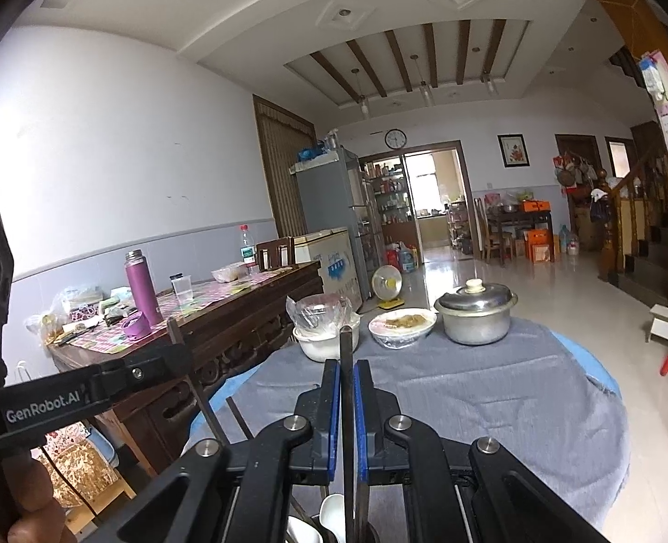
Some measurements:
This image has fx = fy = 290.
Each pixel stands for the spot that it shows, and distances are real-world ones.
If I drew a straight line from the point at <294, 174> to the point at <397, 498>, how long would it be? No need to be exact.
348 cm.
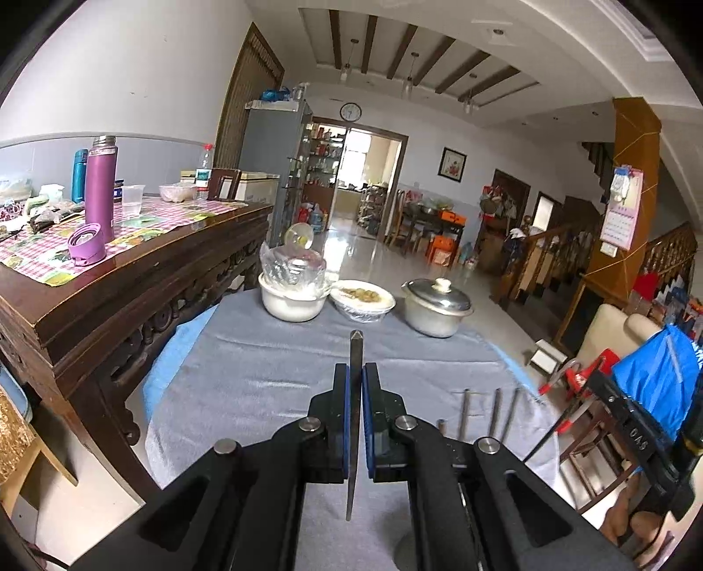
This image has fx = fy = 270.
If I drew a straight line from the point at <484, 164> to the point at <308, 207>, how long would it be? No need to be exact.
343 cm.
